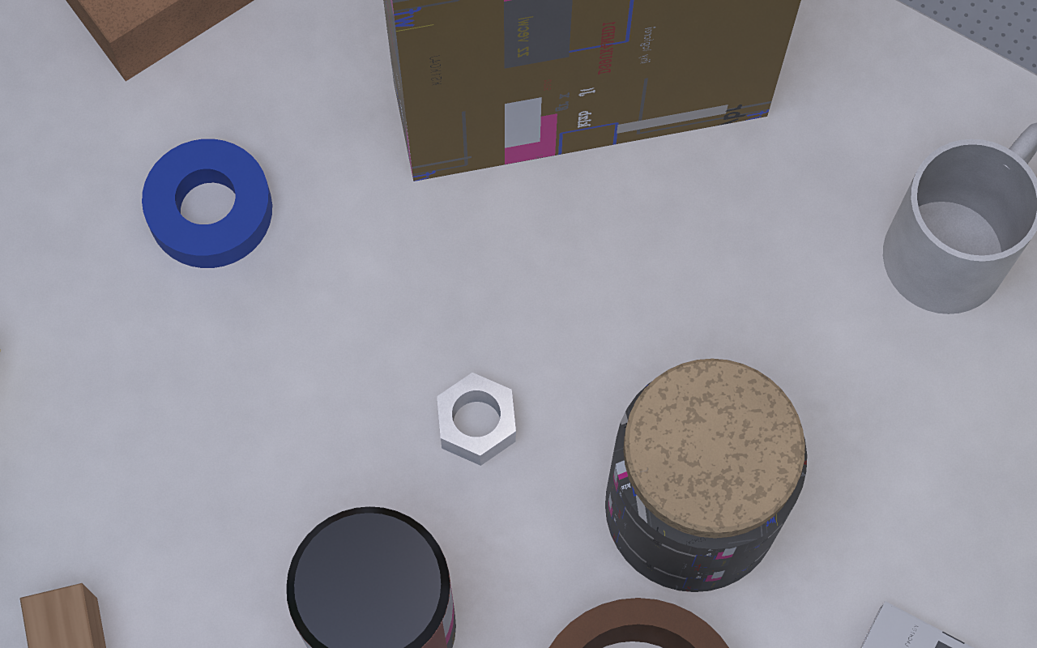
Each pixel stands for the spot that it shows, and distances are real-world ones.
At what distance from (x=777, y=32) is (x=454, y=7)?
0.602 feet

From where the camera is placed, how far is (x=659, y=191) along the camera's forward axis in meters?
1.073

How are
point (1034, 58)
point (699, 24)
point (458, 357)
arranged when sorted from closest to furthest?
point (699, 24), point (458, 357), point (1034, 58)

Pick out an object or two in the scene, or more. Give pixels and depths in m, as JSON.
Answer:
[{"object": "jar", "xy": [704, 474], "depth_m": 0.892}, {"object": "nut", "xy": [471, 394], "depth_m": 1.020}]

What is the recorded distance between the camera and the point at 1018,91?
43.03 inches

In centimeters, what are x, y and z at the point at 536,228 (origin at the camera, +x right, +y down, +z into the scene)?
(1.0, -5.2, 106.6)

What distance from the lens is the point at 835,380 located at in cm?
103.8

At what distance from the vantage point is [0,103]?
3.570 ft

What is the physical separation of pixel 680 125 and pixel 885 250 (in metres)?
0.129

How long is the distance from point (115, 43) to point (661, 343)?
1.084ft

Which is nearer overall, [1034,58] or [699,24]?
[699,24]

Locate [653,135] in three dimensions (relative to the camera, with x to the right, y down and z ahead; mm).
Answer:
(73, -103, 1080)

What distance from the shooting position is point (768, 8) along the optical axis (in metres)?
0.962

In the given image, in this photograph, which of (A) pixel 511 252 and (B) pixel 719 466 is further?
(A) pixel 511 252

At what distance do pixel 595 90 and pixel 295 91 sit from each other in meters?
0.181

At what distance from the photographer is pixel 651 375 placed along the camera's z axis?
1039mm

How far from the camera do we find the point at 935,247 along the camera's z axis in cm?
98.1

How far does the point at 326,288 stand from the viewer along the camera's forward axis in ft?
3.457
